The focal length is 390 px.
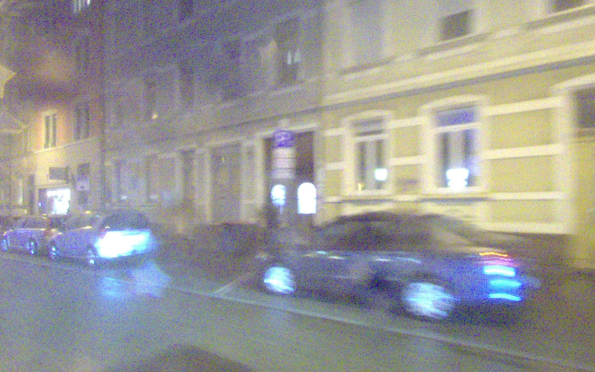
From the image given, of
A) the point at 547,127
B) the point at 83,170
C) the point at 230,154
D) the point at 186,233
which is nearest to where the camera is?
the point at 547,127

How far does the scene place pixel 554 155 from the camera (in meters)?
7.96

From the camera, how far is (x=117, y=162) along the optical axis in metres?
19.4

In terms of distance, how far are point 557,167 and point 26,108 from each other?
30.9 m

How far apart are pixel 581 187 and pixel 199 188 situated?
12157 mm

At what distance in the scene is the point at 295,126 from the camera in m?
12.3

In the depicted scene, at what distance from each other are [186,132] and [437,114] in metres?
10.1

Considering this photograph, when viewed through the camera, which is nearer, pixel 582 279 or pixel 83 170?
pixel 582 279

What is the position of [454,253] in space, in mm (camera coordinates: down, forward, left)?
(843, 4939, -2020)

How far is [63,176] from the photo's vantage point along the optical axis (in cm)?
2199

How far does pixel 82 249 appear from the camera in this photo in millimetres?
11120

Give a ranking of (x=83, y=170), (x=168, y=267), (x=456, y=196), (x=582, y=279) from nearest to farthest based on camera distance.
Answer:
(x=582, y=279) → (x=456, y=196) → (x=168, y=267) → (x=83, y=170)

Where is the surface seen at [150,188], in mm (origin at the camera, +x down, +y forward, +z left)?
(119, 17746, 6529)

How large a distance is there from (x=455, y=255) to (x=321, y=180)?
268 inches

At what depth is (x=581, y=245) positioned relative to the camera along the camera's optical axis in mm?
7798

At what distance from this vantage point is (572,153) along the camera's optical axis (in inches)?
310

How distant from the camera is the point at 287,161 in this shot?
1155cm

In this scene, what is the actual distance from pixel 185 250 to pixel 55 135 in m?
14.9

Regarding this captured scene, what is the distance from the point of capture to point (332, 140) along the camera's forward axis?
1146cm

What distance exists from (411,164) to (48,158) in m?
23.3

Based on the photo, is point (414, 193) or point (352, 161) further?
point (352, 161)

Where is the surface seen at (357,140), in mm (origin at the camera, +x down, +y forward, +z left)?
(-1247, 11204, -1737)

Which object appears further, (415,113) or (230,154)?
(230,154)
